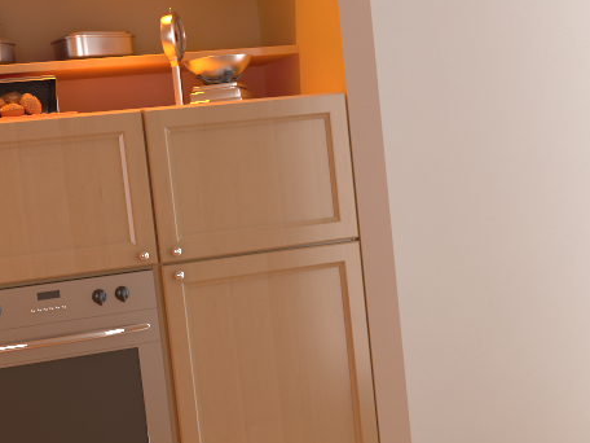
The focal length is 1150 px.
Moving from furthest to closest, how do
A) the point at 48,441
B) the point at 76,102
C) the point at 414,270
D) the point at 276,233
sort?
the point at 414,270 > the point at 76,102 > the point at 276,233 > the point at 48,441

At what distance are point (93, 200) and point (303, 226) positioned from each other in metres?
0.60

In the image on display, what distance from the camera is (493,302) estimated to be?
4171 mm

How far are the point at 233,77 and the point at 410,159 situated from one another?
985 mm

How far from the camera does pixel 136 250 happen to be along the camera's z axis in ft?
9.97

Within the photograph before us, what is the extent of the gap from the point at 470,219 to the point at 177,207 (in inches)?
55.2

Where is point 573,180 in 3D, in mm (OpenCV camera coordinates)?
(1021, -146, 4304)

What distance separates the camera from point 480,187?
13.6ft

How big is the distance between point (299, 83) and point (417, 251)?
32.4 inches

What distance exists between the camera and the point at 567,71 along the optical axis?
4293 mm

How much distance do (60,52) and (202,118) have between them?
569mm

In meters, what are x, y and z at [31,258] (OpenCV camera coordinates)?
(-0.68, 0.09, 2.93)

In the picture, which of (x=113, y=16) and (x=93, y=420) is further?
(x=113, y=16)

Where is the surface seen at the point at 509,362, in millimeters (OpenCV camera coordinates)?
(776, 511, 4195)

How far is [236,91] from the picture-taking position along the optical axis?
3.19 metres

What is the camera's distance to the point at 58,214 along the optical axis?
2.97 m

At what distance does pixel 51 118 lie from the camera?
295 cm

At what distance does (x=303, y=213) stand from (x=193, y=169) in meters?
0.35

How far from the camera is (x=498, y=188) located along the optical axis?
4.18 meters

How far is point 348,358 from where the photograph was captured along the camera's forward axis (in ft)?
10.8

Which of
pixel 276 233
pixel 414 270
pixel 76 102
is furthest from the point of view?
pixel 414 270

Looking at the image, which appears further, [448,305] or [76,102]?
[448,305]
